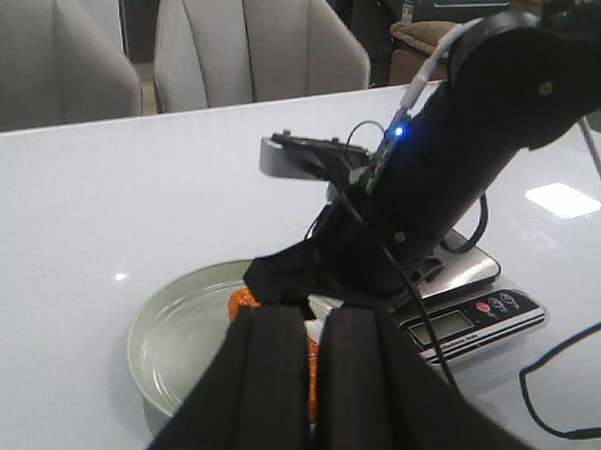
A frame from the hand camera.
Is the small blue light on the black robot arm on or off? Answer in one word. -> On
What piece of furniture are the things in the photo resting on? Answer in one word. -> Table
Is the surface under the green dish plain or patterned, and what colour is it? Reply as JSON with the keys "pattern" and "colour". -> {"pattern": "plain", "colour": "white"}
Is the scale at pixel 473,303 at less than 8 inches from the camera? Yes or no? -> No
